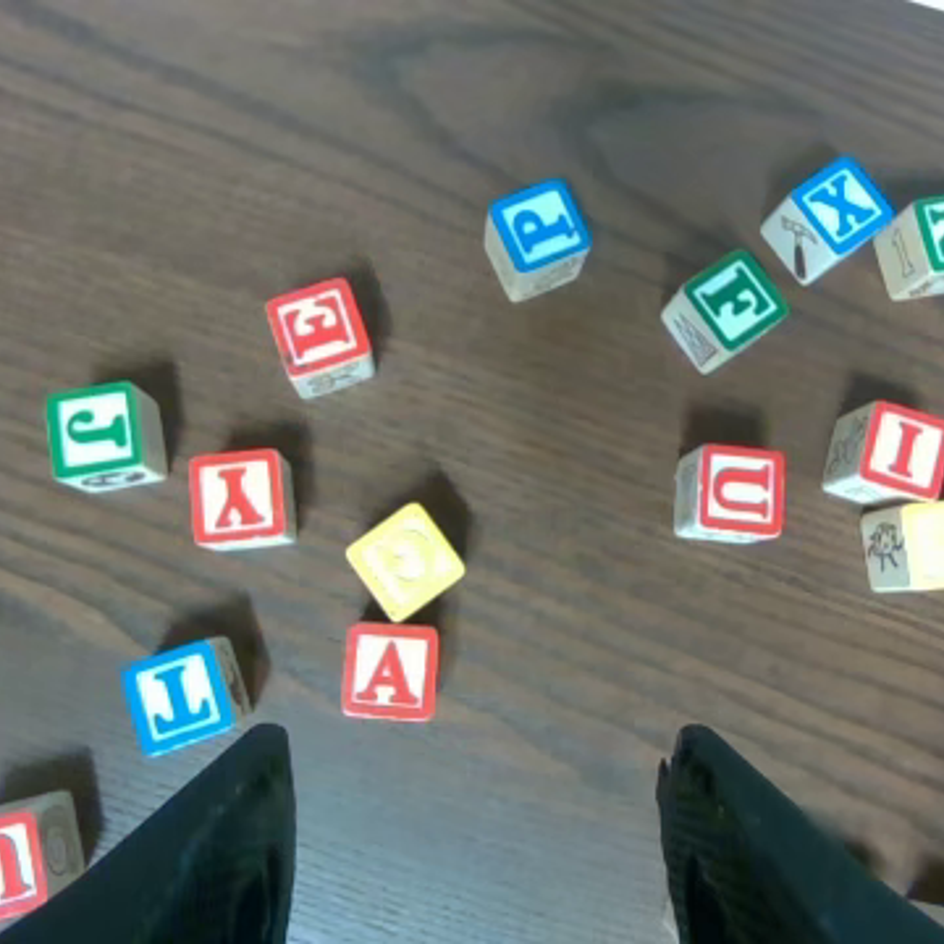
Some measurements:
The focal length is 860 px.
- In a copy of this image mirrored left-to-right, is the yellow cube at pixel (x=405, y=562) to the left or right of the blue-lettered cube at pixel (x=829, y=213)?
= right
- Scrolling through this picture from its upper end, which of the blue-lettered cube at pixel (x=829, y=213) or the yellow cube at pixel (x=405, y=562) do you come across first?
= the blue-lettered cube
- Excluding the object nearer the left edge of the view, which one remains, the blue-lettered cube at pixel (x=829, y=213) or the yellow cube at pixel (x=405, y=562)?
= the blue-lettered cube
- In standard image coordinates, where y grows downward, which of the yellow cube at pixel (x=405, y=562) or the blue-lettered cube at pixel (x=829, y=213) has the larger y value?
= the yellow cube
